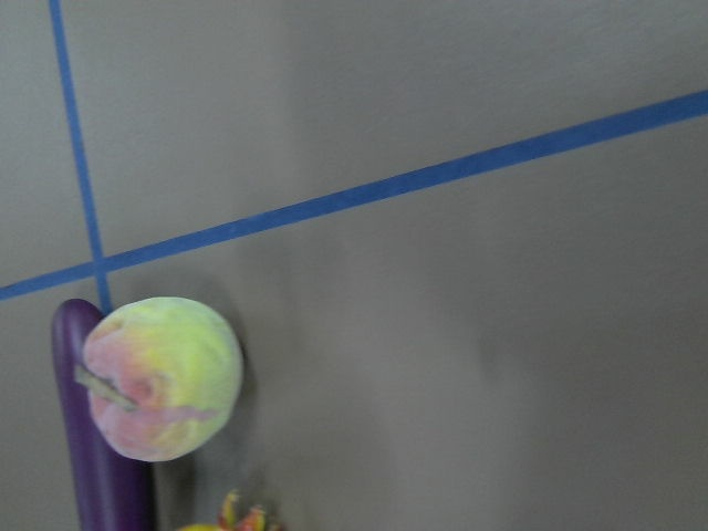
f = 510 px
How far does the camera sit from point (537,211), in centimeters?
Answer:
Approx. 24.0 cm
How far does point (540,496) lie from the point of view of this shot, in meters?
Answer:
Approx. 0.240 m
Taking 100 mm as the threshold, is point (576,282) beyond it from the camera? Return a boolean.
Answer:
True
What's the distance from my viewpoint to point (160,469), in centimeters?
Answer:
Approx. 32.8 cm
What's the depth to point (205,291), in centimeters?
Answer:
Approx. 31.2 cm
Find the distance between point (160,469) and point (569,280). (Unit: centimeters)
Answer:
Approx. 27.3 cm
